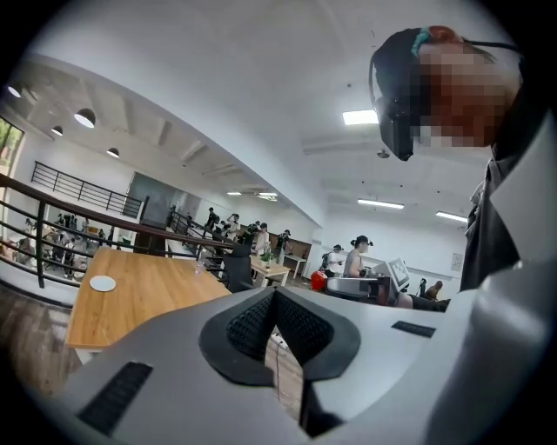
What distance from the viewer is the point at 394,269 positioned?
0.699 ft

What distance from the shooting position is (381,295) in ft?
0.659

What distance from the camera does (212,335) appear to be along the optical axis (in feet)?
0.180

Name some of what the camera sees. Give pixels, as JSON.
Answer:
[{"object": "small white plate", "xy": [103, 282]}, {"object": "wooden counter", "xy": [156, 301]}, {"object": "dark railing", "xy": [51, 205]}]

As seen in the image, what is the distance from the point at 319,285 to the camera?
229 millimetres
